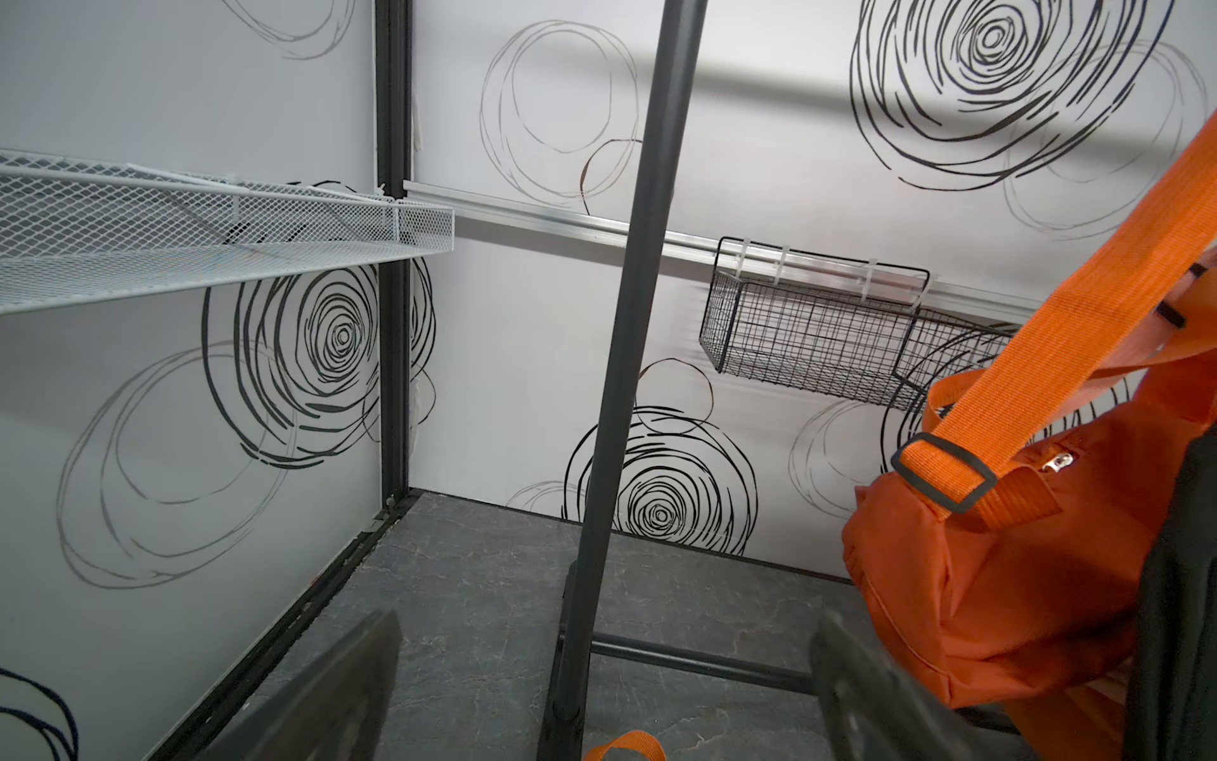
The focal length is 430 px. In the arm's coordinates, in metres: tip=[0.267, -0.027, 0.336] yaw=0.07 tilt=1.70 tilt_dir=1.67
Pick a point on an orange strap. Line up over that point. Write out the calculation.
Orange strap: pixel (1100, 302)
Going straight down, the gripper lands: below the image
Error right in the image: about 0.251 m
Error up in the image: about 0.152 m
Image right, in the arm's axes = (cos(yaw), sin(yaw)) = (cos(0.07), sin(0.07)) = (0.998, 0.070)
Image up, in the arm's axes = (-sin(yaw), cos(yaw)) = (-0.070, 0.998)
Move = error right * image right + error up * image up = 0.251 * (0.998, 0.070) + 0.152 * (-0.070, 0.998) = (0.240, 0.169) m
Goal = tip + move = (0.267, -0.027) + (0.240, 0.169) = (0.507, 0.142) m
Length of the move = sqrt(0.240^2 + 0.169^2) = 0.294 m
Lined up before the move (within 0.02 m)? 0.294 >= 0.02, so no
